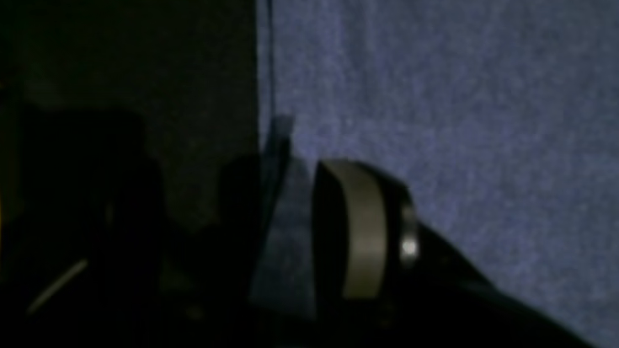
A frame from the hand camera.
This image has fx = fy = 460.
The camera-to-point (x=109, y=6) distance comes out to 16.1 centimetres.
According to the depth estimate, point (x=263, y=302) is 14.3 centimetres from the camera.
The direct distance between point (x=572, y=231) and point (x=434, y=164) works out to 4.7 centimetres.
